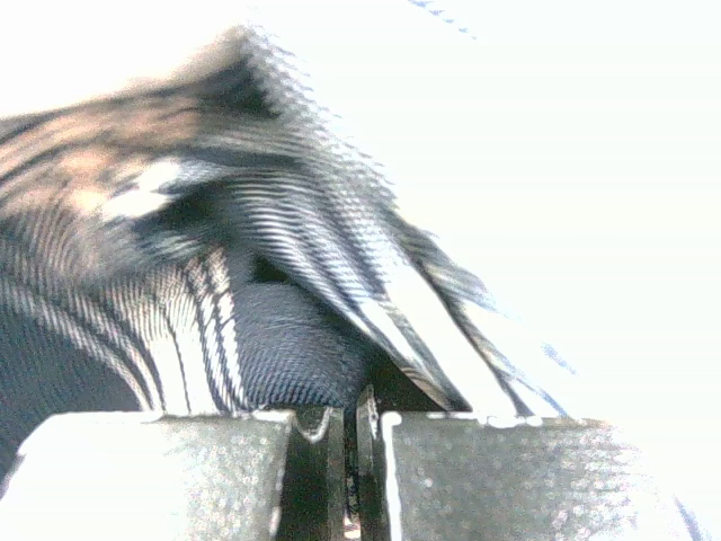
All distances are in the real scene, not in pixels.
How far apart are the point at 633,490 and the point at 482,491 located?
0.035 ft

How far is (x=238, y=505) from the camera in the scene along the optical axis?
0.034 metres

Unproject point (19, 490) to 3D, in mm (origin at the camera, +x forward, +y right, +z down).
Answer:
(31, -24, 16)

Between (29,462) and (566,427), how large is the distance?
4.1cm

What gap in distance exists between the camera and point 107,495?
31 mm

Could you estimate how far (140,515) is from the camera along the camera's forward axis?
0.099 ft

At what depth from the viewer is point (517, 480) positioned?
1.24 inches

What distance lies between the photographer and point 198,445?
33 millimetres

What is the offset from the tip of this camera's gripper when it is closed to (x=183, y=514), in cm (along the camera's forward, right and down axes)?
(-11.8, -1.0, -0.4)

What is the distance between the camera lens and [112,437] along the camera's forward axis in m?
0.034

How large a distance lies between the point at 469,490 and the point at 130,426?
0.088 feet

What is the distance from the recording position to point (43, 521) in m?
0.030

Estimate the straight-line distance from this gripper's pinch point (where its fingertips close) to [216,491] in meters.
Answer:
0.116

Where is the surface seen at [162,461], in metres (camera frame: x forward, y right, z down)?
(0.032, -0.015, 0.014)

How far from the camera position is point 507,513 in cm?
3.0

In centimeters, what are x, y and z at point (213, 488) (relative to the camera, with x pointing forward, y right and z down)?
(3.3, -1.1, 1.7)

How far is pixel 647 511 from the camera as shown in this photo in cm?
3.0

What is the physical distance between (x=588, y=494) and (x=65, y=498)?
3.7cm
